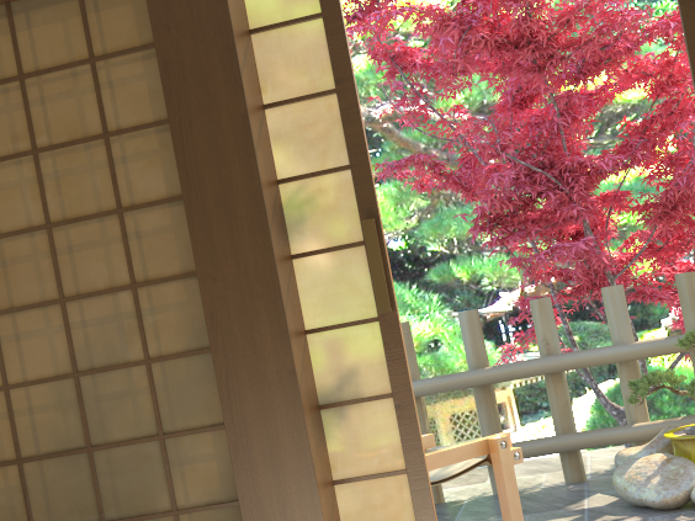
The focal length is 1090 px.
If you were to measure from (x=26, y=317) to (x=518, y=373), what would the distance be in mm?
2992

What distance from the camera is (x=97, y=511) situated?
11.8 feet

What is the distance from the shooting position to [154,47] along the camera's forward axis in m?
3.58

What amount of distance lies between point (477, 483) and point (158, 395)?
390 cm

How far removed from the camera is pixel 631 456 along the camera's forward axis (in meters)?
5.46

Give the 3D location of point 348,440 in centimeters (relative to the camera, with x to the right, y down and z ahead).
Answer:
(0, 59, 354)

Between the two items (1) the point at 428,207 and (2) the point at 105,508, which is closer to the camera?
(2) the point at 105,508

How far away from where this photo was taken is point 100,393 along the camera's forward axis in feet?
11.8

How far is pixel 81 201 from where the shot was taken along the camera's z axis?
11.9ft

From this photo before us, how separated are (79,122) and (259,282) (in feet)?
2.73

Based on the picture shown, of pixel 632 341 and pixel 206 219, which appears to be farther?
pixel 632 341

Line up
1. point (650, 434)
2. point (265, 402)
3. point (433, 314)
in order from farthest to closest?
point (433, 314) > point (650, 434) > point (265, 402)

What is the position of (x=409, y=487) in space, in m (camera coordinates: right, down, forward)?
(0.20, 0.73, 3.48)

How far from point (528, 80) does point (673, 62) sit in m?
0.87

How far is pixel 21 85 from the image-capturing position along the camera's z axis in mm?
3673

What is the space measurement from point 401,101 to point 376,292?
376 centimetres

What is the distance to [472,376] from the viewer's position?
5.92m

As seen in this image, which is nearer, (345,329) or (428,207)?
(345,329)

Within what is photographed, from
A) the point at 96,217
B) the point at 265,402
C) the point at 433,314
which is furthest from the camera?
the point at 433,314

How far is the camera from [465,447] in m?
4.18

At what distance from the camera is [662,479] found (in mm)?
4888

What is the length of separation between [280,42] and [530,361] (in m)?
2.85

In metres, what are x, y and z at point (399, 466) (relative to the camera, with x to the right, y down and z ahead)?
(0.17, 0.66, 3.50)
